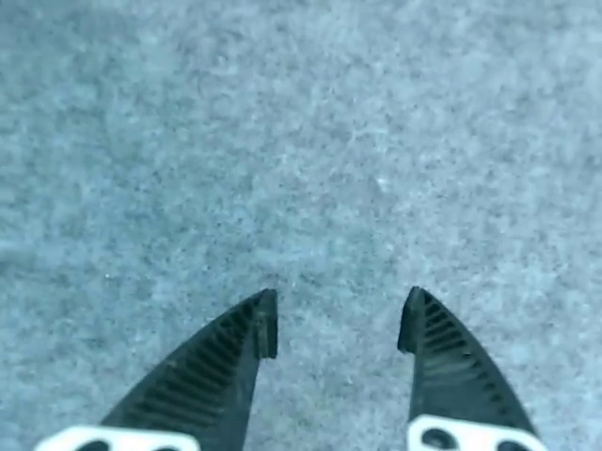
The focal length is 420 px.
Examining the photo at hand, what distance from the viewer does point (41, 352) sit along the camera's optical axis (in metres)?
0.129

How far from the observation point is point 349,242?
0.423ft

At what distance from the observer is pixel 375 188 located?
128 mm

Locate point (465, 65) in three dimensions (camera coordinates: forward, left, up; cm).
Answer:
(12.8, -4.6, 4.8)

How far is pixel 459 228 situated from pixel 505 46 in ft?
0.185

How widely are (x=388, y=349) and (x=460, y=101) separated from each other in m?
0.079

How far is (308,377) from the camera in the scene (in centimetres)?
13.1

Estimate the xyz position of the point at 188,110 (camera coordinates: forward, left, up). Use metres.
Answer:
(0.127, 0.037, 0.034)

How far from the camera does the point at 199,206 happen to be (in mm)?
128

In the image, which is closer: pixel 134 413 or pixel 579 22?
pixel 134 413

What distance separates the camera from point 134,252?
128 mm

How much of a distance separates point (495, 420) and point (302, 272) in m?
0.067

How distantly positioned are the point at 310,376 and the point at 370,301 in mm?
30

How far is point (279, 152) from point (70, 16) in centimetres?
7.4

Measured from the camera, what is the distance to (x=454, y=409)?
0.079m

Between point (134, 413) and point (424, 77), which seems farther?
point (424, 77)

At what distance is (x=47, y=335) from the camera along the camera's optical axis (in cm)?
12.9

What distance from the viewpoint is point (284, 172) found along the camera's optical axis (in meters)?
0.128

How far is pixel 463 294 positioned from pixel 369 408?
1.80 inches

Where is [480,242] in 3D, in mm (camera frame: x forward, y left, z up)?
(130, -52, -5)
